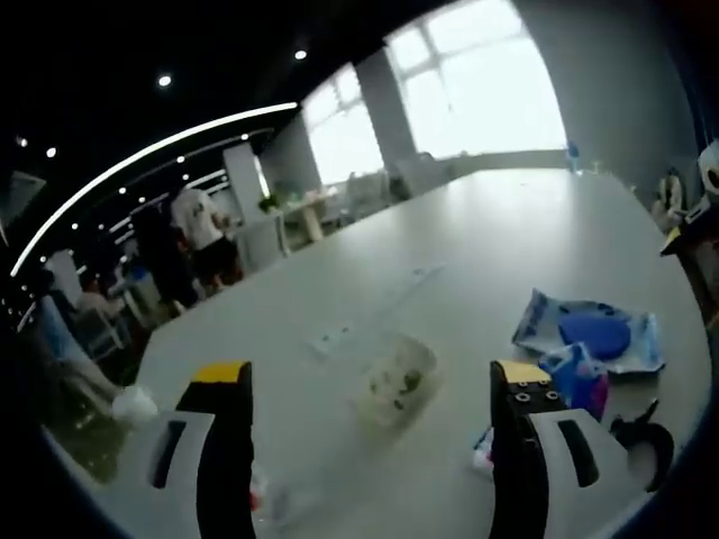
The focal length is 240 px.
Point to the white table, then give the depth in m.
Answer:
(506, 235), 0.518 m

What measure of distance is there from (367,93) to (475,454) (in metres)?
3.486

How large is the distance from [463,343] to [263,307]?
1.495ft

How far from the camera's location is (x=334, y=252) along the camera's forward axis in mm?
768

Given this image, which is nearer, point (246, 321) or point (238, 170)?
point (246, 321)

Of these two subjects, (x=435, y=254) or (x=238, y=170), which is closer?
(x=435, y=254)

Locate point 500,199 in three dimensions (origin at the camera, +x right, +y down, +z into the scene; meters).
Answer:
(0.523, -0.256, 0.825)

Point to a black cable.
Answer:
[645, 440]

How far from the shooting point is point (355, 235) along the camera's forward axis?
2.882 ft

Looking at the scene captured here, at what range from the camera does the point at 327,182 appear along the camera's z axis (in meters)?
4.291

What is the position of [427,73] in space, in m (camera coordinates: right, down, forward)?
(0.633, -2.065, 1.930)

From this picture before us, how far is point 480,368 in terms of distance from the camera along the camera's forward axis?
0.744 feet

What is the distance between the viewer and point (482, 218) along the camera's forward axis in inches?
26.52

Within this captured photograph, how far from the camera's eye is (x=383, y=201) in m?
2.556

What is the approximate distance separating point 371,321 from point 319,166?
4419 millimetres

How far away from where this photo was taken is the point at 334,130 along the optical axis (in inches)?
137.54

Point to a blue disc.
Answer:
(592, 334)

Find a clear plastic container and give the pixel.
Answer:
(397, 381)

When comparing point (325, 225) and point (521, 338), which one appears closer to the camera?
point (521, 338)

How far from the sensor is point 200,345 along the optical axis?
42.7 cm

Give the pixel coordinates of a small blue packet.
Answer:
[580,377]

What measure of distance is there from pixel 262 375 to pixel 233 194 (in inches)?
218.36
